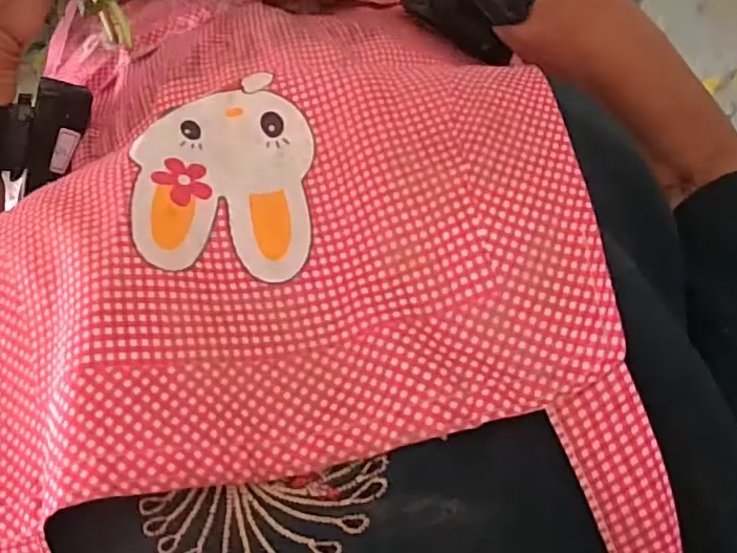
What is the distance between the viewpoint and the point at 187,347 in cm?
17.3

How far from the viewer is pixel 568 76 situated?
295mm

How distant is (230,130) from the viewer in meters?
0.220

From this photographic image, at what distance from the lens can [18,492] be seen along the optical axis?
0.507 ft

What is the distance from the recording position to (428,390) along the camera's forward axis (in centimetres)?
17.1

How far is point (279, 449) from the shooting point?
0.552ft

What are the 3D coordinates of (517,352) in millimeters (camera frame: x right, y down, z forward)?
(42, 21, 175)

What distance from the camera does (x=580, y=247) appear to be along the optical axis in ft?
0.595

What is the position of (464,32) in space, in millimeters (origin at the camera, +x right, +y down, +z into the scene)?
(55, -123, 320)

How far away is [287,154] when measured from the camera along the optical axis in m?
0.218

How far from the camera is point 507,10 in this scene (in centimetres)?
28.9
